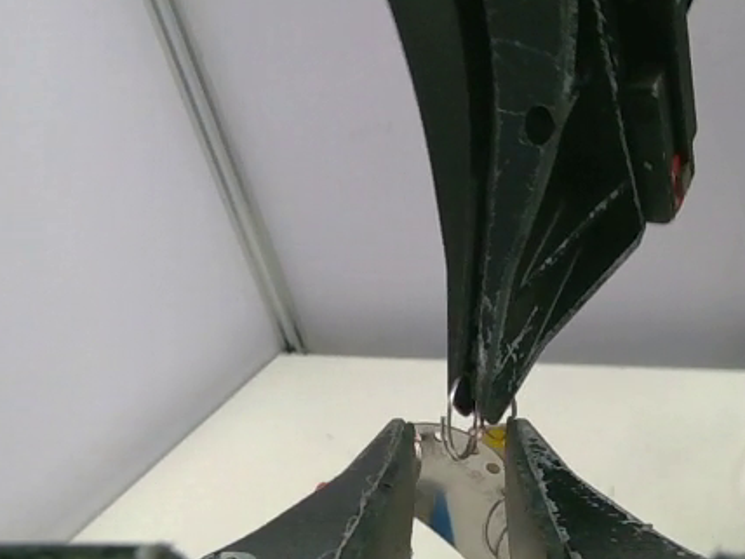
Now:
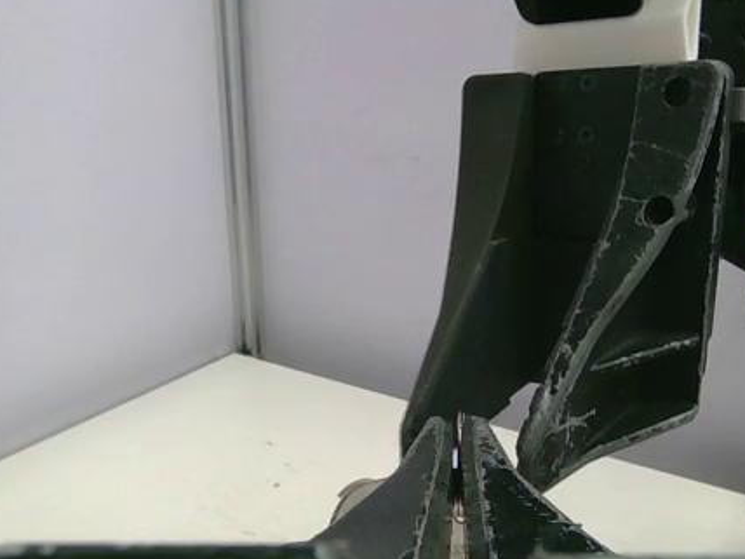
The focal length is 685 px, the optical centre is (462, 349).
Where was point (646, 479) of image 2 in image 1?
[692, 382]
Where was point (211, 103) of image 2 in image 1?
[184, 127]
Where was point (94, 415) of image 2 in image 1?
[171, 449]
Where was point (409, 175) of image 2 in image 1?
[389, 143]
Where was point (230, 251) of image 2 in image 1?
[247, 261]
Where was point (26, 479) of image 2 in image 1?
[128, 526]
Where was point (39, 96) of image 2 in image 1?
[24, 179]
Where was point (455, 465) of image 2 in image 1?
on the gripper
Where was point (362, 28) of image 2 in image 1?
[301, 11]
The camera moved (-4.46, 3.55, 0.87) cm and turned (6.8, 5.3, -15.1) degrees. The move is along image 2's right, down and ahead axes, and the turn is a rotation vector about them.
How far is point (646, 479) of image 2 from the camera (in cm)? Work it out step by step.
In image 1: (692, 382)
Lens distortion: small
With the camera's turn undone = (692, 382) rotated by (-6.8, -5.3, 15.1) degrees = (601, 512)
Shift in x = 601 - 646 = -45 px
Pixels from centre = 601 - 462 = 139 px
Depth = (focal length * move right - pixels from centre * move ahead) / shift = (685 * (-4.46) - 139 * 0.87) / (-45) = (-3055.1 - 120.93) / (-45) = -3176.03 / (-45) = 70.6 cm
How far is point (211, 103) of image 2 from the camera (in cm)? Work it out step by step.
In image 1: (184, 127)
Lens distortion: small
With the camera's turn undone = (184, 127) rotated by (-6.8, -5.3, 15.1) degrees = (178, 134)
Shift in x = 178 - 211 = -33 px
Pixels from centre = 178 - 462 = -284 px
Depth = (focal length * move right - pixels from centre * move ahead) / shift = (685 * (-4.46) - (-284) * 0.87) / (-33) = (-3055.1 - (-247.08)) / (-33) = -2808.02 / (-33) = 85.1 cm
